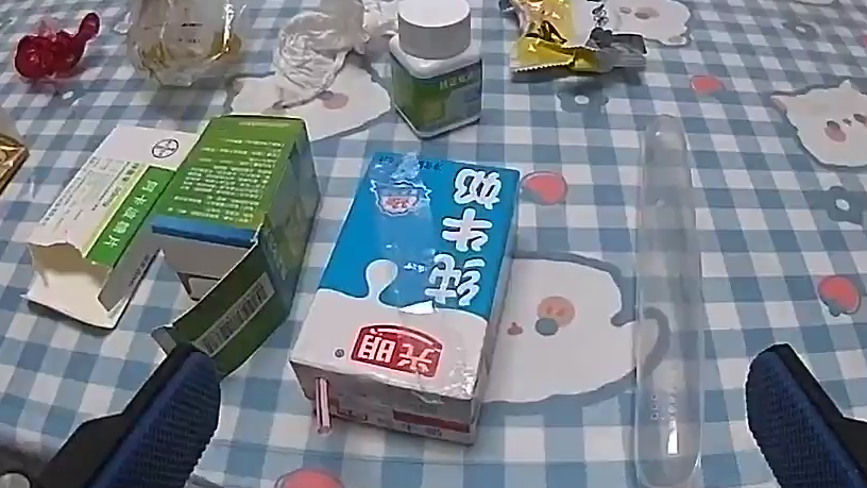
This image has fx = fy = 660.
Can you estimate how wide the milk carton located at [398, 332] actually is? A rough figure will do.
3 in.
What's the distance from my viewpoint to the milk carton located at [398, 332]? A rough figure will do.
9 in.
Tell me how far into the scene the blue checked cloth sits, measured from the camera. A rough figure will do.
12 in.
